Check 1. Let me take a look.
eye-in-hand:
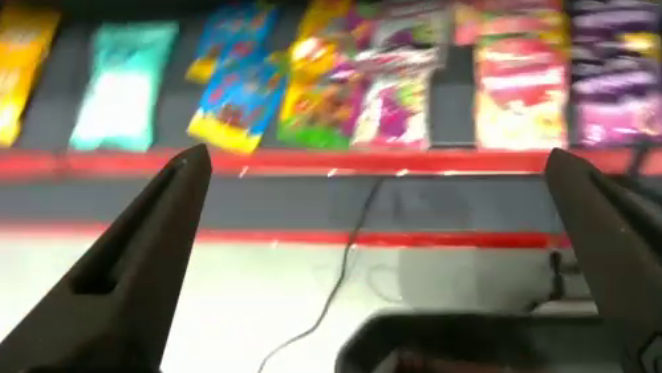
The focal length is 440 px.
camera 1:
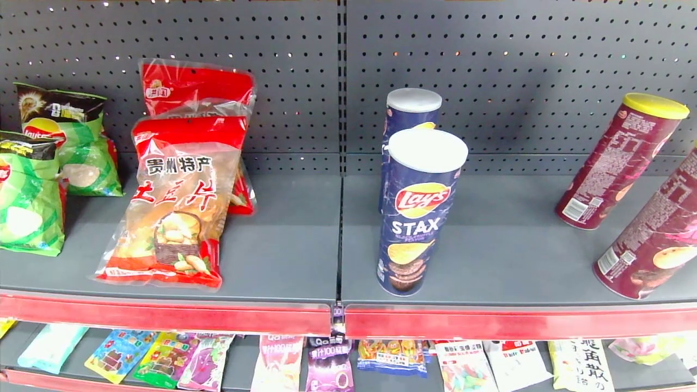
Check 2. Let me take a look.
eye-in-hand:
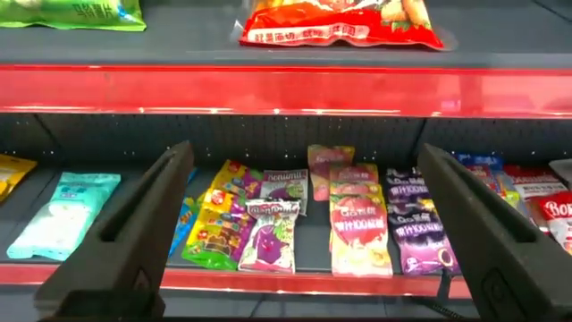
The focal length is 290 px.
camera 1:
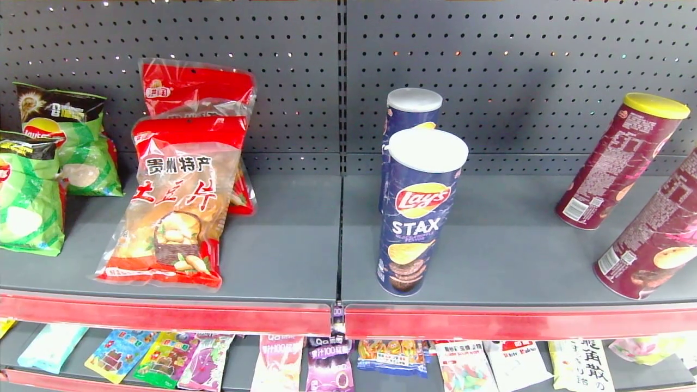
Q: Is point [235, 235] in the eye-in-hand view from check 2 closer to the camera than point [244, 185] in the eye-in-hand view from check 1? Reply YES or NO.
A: YES.
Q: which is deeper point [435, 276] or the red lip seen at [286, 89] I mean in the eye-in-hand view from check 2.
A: Point [435, 276].
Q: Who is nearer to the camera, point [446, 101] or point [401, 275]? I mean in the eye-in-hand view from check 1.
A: Point [446, 101].
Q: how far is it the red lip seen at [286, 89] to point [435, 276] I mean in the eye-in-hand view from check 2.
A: Approx. 48.4 cm.
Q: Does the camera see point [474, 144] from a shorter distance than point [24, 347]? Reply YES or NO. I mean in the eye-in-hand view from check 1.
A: NO.
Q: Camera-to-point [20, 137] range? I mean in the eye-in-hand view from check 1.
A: Approx. 70.6 cm.
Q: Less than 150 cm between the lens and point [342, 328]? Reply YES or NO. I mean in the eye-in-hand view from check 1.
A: YES.
